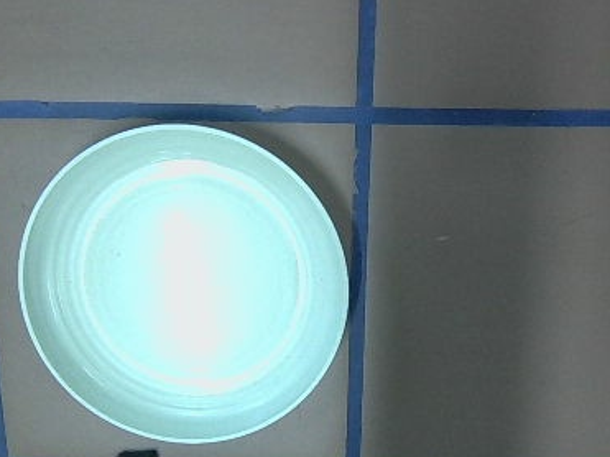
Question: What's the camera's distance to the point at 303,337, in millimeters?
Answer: 474 millimeters.

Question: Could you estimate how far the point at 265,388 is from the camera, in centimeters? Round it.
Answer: 48 centimeters.

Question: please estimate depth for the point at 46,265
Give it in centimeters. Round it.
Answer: 47 centimeters.

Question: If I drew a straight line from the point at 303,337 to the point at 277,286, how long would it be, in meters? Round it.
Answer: 0.04 meters.

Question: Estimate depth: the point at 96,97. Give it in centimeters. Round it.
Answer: 46 centimeters.

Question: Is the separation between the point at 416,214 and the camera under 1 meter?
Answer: Yes.

